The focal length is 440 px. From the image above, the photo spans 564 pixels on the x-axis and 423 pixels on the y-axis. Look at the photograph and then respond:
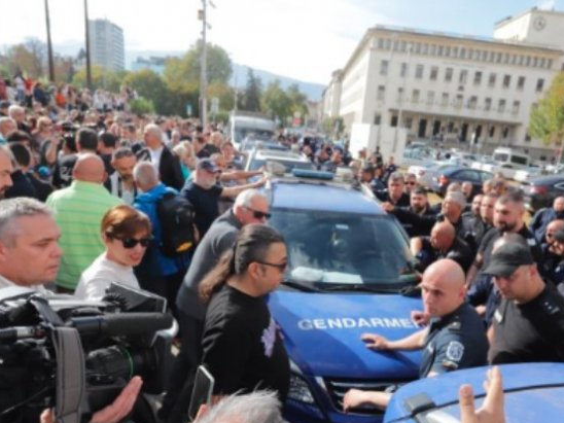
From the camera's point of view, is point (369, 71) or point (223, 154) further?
point (369, 71)

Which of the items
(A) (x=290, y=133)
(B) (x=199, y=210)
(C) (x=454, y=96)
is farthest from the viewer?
(C) (x=454, y=96)

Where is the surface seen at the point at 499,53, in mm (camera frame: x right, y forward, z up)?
(34383, 66059, 25061)

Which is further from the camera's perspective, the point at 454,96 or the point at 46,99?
the point at 454,96

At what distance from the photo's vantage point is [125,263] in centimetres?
277

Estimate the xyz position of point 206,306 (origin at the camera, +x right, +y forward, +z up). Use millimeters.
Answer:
(-498, 2988, -638)

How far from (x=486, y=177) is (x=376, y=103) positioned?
54.1 m

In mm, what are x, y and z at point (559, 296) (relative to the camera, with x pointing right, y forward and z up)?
(1532, 2235, -471)

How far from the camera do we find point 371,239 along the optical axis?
12.7 ft

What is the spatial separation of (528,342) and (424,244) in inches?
98.3

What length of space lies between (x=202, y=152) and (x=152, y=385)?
9.50 meters

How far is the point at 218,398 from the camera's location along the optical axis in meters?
2.03

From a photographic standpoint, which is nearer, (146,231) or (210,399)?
(210,399)

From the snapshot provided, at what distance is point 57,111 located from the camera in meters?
19.5

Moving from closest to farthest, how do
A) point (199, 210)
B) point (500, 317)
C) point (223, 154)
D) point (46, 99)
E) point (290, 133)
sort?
point (500, 317)
point (199, 210)
point (223, 154)
point (46, 99)
point (290, 133)

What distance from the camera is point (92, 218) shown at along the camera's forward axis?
3.40 meters

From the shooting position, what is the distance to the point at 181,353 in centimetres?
287

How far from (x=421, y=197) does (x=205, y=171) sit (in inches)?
125

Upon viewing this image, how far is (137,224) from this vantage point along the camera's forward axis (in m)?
2.76

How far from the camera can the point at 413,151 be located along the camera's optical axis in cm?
3706

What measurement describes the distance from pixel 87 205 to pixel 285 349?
1.93 metres

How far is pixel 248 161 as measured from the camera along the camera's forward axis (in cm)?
1080

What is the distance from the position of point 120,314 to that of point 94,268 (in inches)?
65.8
